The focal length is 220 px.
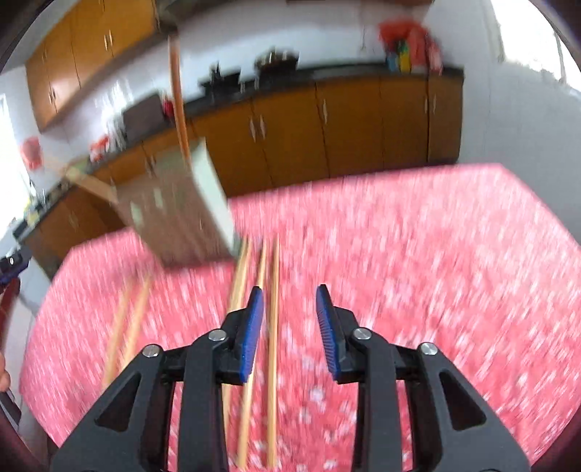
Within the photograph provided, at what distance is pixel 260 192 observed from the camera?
4.884 feet

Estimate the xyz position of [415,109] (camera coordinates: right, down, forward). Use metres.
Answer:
(0.839, -0.841, 1.148)

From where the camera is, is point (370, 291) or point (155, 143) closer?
point (370, 291)

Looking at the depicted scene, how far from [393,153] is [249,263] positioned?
1470 millimetres

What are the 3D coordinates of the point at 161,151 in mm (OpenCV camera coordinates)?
(-818, -540, 1187)

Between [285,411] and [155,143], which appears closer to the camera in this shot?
[285,411]

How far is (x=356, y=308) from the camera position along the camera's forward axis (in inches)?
8.09

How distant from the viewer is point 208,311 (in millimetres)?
236

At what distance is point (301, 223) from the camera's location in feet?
1.06

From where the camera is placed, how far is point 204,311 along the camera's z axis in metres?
0.24

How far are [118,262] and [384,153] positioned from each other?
154.8 centimetres

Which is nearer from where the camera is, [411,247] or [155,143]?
[411,247]

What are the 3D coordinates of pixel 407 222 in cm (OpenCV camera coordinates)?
(16.3, -1.9, 28.0)

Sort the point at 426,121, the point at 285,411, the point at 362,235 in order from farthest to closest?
the point at 426,121, the point at 362,235, the point at 285,411

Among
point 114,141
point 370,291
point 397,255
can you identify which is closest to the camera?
point 370,291

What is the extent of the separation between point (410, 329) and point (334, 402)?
0.10m

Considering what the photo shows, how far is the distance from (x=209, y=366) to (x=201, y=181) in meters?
0.19

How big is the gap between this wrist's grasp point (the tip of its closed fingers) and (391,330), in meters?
0.12

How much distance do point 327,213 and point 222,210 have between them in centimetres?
15.3

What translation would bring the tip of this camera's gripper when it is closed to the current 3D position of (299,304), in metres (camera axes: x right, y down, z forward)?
(0.009, 0.034, 0.095)

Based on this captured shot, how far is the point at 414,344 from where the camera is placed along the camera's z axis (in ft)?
0.53

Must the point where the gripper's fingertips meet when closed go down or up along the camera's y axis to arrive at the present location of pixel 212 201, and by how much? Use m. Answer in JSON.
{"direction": "up", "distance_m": 0.074}

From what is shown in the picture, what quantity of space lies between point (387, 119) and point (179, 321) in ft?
4.92

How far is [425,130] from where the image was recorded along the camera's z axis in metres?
1.24

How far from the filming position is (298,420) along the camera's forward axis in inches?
5.32

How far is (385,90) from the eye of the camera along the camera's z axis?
107.5cm

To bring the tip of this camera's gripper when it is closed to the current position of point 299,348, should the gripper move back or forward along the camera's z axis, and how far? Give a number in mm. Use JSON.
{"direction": "forward", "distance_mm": 58}
